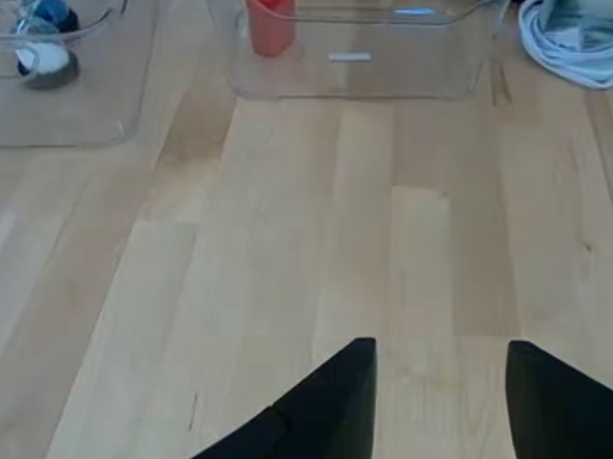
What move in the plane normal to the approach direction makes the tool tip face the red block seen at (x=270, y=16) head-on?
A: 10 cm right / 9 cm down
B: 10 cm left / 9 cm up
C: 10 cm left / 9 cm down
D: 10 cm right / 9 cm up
B
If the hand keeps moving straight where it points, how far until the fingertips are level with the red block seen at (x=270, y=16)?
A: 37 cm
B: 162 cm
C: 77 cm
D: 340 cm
A
